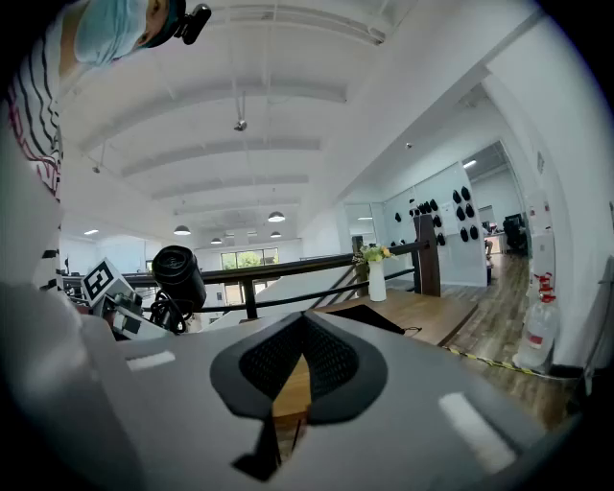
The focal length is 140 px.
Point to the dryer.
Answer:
[178, 273]

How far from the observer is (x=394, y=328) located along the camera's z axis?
1.426ft

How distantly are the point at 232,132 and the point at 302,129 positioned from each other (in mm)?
1454

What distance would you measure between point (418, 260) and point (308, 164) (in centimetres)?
346.2

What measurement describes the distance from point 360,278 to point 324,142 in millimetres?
3129

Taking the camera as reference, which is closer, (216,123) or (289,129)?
(216,123)

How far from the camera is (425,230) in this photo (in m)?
1.287

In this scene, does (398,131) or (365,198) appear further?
(365,198)

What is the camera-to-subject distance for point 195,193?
3484 millimetres

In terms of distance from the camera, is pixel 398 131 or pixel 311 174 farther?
pixel 311 174

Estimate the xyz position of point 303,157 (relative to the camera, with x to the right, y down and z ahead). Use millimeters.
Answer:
(-31, -2127, 3386)

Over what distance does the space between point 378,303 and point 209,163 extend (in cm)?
406.9

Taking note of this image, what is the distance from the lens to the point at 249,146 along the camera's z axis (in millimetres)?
2781

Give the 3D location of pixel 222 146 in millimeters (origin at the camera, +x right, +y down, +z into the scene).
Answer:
(-1809, -2088, 2593)

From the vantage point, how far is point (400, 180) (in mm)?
3330

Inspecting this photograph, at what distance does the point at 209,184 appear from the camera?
11.510 ft

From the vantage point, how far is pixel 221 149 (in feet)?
8.640

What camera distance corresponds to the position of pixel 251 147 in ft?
9.187
